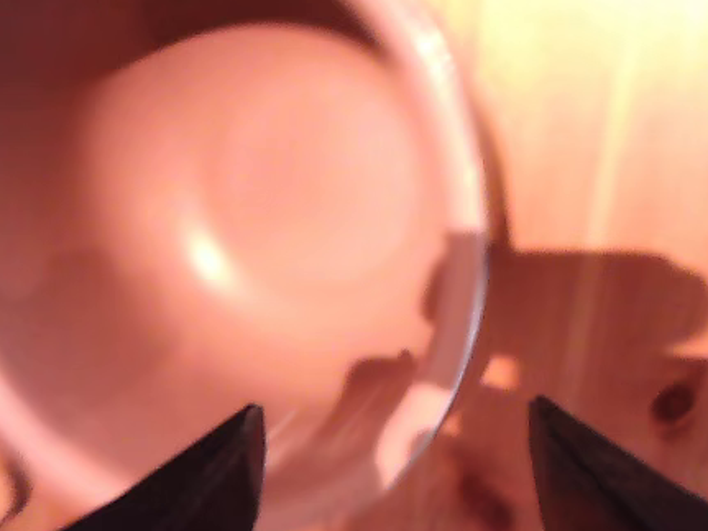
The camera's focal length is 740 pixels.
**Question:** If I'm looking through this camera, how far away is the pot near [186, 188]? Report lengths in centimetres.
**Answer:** 24.1 centimetres

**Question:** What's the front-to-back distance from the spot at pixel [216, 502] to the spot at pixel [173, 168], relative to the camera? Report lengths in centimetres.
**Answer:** 13.3 centimetres

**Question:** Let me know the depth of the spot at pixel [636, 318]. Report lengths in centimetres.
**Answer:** 21.6 centimetres

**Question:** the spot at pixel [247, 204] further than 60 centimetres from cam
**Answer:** nope

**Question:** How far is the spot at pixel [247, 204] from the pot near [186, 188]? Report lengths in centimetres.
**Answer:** 2.0 centimetres

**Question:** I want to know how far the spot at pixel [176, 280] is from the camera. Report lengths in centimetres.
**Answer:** 24.4 centimetres

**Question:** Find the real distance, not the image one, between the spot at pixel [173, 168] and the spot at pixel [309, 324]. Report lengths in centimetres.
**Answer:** 6.7 centimetres

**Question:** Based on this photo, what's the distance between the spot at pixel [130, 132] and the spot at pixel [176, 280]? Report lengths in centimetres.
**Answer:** 4.9 centimetres

